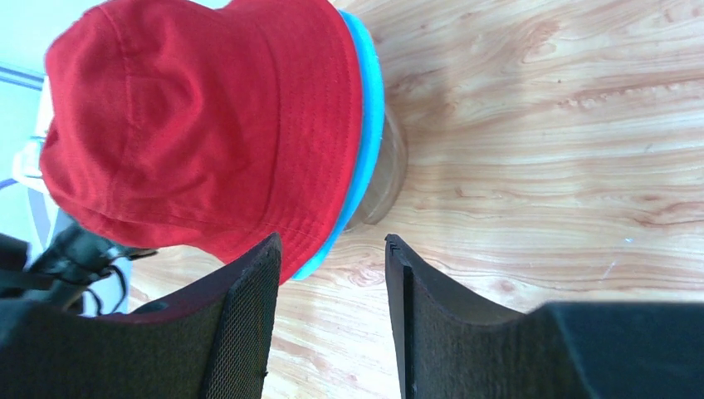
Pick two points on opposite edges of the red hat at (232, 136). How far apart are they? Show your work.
Real span ≈ 16.7 cm
Opposite edges: (51, 126), (358, 144)
Span in the image = √((358 − 51)² + (144 − 126)²) = 308 px
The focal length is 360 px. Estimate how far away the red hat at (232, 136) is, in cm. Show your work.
Distance = focal length × real span ÷ span in the image = 360 × 16.7 ÷ 308 = 19.5 cm
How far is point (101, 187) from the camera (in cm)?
17.9
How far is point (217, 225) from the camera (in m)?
0.213
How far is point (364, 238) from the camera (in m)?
0.367
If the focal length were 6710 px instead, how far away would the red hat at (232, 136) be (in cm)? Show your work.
Distance = focal length × real span ÷ span in the image = 6710 × 16.7 ÷ 308 = 363.8 cm
